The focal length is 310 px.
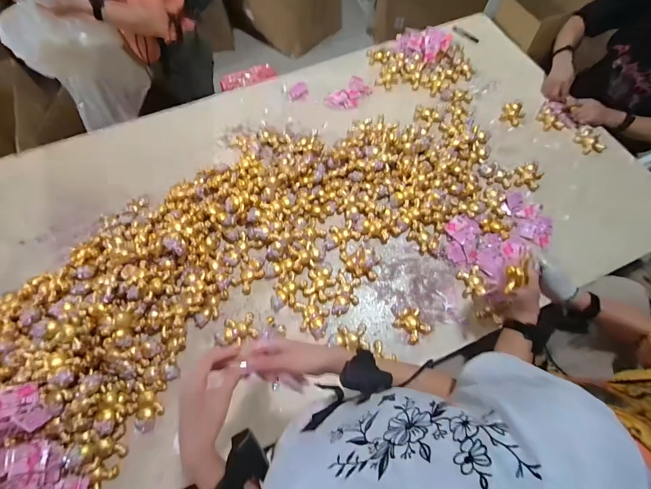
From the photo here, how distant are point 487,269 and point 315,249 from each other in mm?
502

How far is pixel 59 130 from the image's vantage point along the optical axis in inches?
55.10

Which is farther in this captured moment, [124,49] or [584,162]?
[124,49]

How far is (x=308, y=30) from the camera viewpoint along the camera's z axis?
213.7 cm

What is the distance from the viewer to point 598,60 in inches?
46.92

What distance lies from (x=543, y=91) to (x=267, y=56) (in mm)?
1863

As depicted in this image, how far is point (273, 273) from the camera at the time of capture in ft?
3.008

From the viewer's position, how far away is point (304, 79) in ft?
4.036

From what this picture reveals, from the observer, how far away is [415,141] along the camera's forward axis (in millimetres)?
1052

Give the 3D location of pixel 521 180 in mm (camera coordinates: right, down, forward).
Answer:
(647, -212, 1030)

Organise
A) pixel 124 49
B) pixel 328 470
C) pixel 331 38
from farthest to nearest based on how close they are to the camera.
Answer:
pixel 331 38
pixel 124 49
pixel 328 470

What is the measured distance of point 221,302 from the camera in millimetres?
883

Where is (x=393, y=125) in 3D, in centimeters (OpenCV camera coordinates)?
(23.8, -41.8, 109.7)

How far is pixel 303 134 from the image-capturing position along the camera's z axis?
112.2 cm

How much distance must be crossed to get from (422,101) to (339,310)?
33.71 inches

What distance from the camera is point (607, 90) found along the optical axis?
1.135m

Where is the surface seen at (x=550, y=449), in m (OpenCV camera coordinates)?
(0.143, 0.130, 0.198)

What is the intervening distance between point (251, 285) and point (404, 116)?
0.811 meters

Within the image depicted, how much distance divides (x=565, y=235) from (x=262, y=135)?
107.6 centimetres

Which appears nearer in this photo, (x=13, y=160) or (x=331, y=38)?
(x=13, y=160)

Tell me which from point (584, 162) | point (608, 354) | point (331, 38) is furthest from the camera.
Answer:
point (331, 38)

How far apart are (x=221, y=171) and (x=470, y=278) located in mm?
821

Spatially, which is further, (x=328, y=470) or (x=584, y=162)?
(x=584, y=162)
